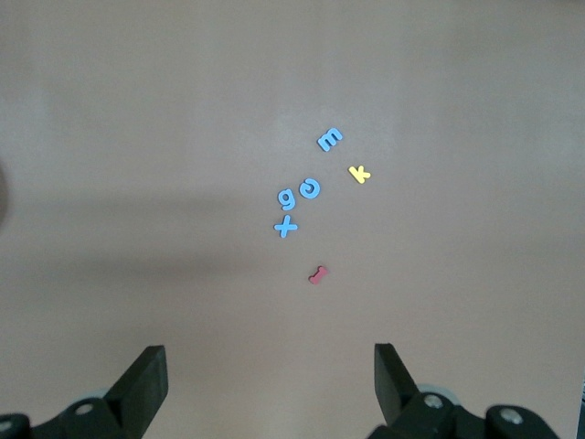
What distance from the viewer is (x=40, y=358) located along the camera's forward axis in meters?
0.57

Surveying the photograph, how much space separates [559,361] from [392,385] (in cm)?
78.7

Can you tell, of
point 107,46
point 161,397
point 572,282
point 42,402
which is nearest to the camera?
point 161,397

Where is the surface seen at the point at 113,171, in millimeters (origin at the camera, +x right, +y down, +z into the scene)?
(-278, -76, 541)

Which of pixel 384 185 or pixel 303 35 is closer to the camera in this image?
pixel 303 35

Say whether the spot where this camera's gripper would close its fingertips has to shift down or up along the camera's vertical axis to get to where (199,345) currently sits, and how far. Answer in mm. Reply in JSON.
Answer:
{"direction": "down", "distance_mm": 153}

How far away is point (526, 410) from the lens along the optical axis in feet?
0.32

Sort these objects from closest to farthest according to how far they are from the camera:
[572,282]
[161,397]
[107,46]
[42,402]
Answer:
1. [161,397]
2. [107,46]
3. [42,402]
4. [572,282]

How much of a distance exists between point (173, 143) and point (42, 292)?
31.7 cm

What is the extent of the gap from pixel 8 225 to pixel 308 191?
1.525 feet

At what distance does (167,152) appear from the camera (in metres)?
0.55

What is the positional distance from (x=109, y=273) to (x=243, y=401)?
1.052ft

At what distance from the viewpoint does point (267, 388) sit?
0.63 metres

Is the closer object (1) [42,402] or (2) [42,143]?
(2) [42,143]

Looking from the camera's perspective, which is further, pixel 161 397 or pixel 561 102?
pixel 561 102

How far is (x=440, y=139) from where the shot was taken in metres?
0.59

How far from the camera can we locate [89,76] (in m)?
0.52

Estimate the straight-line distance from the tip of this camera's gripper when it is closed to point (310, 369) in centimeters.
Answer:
51.4

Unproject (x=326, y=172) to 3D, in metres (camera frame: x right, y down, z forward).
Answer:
(0.053, -0.079, 0.579)

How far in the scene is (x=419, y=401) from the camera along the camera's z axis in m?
0.11

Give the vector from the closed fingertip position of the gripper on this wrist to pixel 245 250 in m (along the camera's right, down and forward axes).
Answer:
(-0.070, -0.012, 0.421)

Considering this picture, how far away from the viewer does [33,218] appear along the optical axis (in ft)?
1.76

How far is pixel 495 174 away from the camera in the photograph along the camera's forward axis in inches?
24.18

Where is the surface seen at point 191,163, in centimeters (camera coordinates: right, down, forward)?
(-16.1, -9.0, 55.2)

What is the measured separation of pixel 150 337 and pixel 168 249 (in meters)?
0.15

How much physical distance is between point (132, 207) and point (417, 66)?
0.51 m

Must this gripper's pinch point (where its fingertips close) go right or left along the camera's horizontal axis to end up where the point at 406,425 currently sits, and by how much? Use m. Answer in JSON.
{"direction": "right", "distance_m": 0.039}
